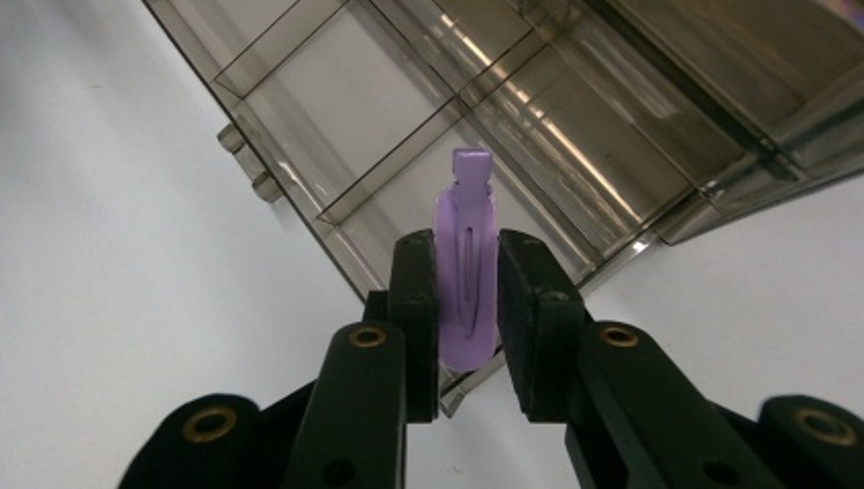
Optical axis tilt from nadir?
13 deg
